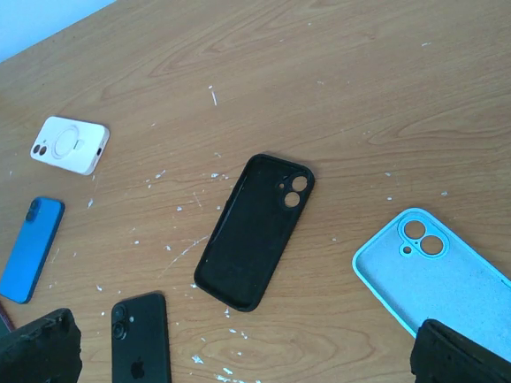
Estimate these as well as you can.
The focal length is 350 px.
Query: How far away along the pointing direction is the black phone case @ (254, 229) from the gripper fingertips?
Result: 226 mm
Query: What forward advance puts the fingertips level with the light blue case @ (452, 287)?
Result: 136 mm
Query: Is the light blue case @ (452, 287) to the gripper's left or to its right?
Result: Right
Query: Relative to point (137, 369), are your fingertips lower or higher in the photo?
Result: Higher
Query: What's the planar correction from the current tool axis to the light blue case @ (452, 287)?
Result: Right by 155 mm; down by 99 mm
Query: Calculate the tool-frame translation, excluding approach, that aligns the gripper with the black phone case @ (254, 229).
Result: Right by 7 mm; down by 103 mm
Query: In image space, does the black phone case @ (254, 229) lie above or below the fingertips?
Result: Above
